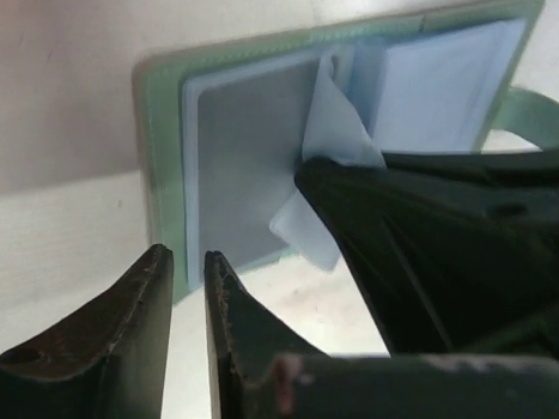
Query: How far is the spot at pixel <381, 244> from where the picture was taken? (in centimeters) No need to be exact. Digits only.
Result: 17
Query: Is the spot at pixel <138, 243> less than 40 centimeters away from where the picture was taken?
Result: Yes
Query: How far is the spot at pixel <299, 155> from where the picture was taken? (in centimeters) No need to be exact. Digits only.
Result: 20
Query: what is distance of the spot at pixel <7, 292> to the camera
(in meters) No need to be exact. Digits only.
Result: 0.17
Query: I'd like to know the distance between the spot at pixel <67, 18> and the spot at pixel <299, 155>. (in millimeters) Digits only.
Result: 100
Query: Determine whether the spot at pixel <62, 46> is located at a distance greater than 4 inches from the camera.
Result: Yes
